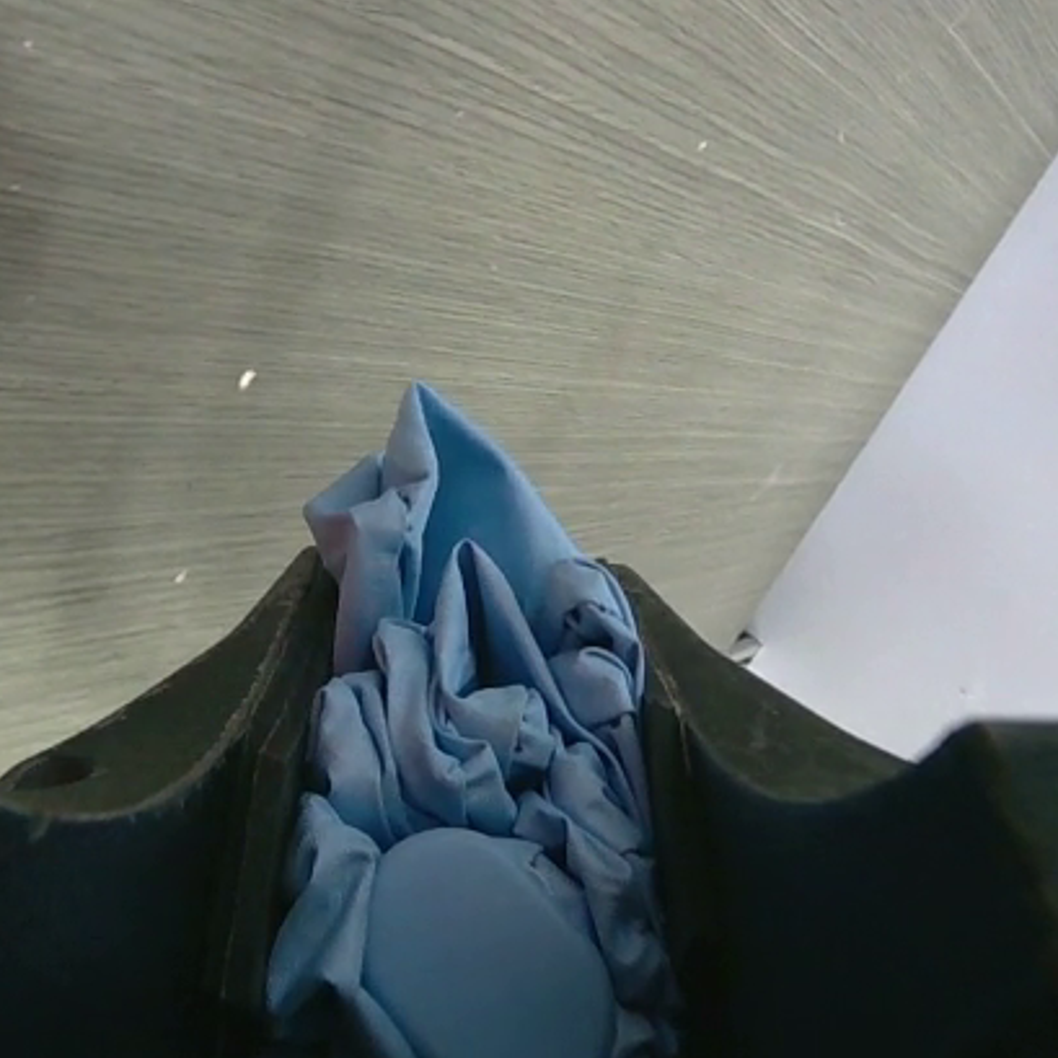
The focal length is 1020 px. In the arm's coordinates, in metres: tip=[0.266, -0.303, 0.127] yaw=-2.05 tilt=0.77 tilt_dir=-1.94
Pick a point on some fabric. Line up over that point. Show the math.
Fabric: pixel (479, 702)
Spot straight below the gripper: (98, 262)
Gap right in the image ≈ -0.025 m, ignoring height (the point only appears right of the landing spot because of the viewpoint)
Gap up in the image ≈ 0.026 m, ignoring height (the point only appears below the landing spot because of the viewpoint)
Image right, in the arm's axes = (cos(yaw), sin(yaw)) = (cos(-2.05), sin(-2.05)) = (-0.461, -0.887)
Image up, in the arm's axes = (-sin(yaw), cos(yaw)) = (0.887, -0.461)
Move = gap right × image right + gap up × image up = -0.025 × (-0.461, -0.887) + 0.026 × (0.887, -0.461) = (0.035, 0.010) m
Goal = tip + move = (0.266, -0.303) + (0.035, 0.010) = (0.301, -0.293) m
Length of the move = √(0.035² + 0.010²) = 0.036 m
Lined up already (within 0.02 m)? 0.036 ≥ 0.02, so no
